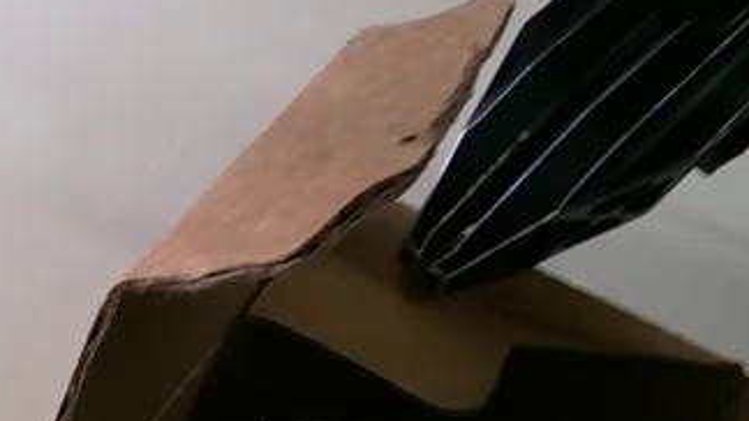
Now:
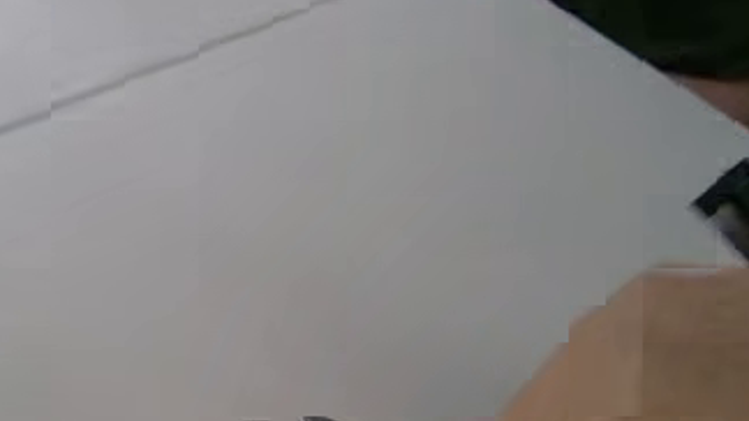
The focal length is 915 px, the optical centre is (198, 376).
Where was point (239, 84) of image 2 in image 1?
out of view
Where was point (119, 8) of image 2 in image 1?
out of view
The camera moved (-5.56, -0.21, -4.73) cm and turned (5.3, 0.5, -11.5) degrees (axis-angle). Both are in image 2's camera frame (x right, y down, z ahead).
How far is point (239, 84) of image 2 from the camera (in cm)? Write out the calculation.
Match in image 1: out of view, so can't triangulate
Depth ≈ 33.9 cm
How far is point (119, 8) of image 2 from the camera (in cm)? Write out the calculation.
Match in image 1: out of view, so can't triangulate
Depth ≈ 35.0 cm
